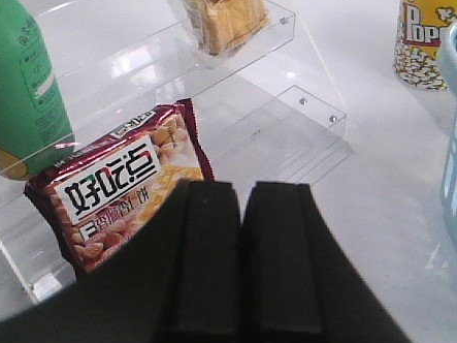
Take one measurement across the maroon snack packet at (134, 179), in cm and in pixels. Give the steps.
Real size ≈ 13.2 cm
Edge pixels: (52, 229), (197, 141)
Apparent size = √((197 − 52)² + (229 − 141)²) = 170 px
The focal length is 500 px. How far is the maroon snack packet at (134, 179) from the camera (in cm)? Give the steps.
Depth = focal length × real size / apparent size = 500 × 13.2 / 170 = 38.8 cm
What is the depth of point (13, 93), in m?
0.34
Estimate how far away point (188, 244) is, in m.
0.09
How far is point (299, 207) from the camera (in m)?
0.10
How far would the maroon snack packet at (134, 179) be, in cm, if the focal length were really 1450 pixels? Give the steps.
Depth = focal length × real size / apparent size = 1450 × 13.2 / 170 = 112.6 cm
